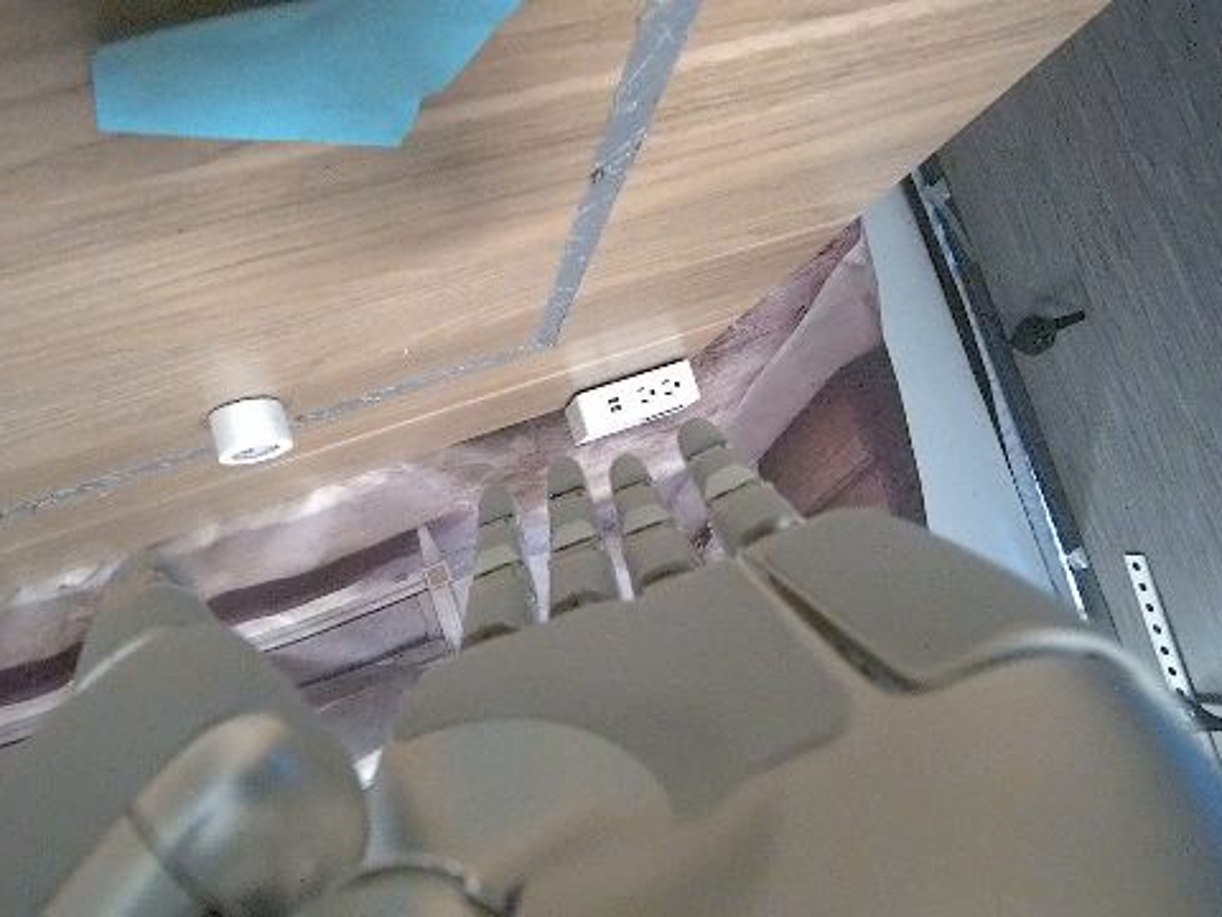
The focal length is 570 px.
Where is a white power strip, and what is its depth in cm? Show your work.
Location: (627, 403)
Endpoints: (571, 422), (694, 381)
Apparent size = sqrt((694 - 571)**2 + (422 - 381)**2) = 130 px
Physical size ~ 14.4 cm
Distance = focal length * physical size / apparent size = 570 * 14.4 / 130 = 63.1 cm
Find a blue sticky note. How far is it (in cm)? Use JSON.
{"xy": [316, 72], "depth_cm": 13.7}
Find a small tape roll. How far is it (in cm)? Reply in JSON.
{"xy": [253, 441], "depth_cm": 31.8}
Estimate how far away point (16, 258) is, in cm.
16.2
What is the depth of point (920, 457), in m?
1.477
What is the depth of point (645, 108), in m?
0.191
